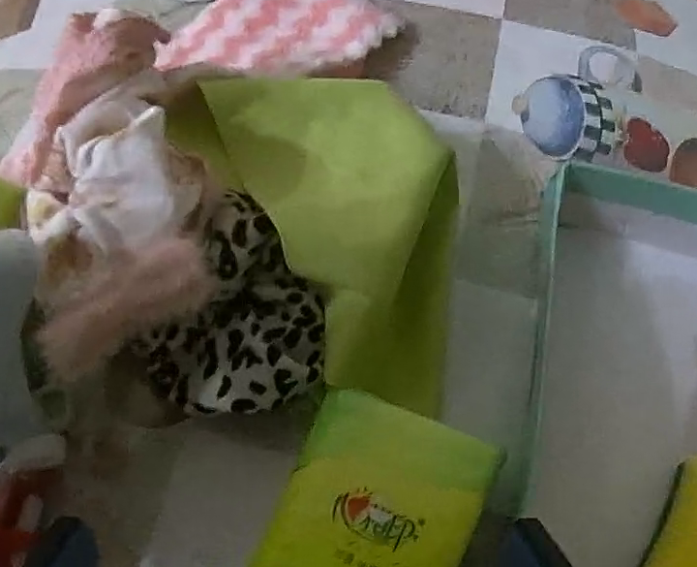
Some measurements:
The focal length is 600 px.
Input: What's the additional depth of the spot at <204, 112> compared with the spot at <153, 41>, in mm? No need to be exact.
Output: 21 mm
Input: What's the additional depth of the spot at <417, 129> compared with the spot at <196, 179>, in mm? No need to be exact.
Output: 29 mm
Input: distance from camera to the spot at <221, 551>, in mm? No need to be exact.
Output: 147 mm
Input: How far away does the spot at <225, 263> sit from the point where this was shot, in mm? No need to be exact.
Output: 140 mm
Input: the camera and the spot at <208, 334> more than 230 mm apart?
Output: No
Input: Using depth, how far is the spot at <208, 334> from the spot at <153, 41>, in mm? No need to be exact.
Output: 78 mm
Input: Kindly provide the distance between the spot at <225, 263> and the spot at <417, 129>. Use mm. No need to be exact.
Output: 66 mm
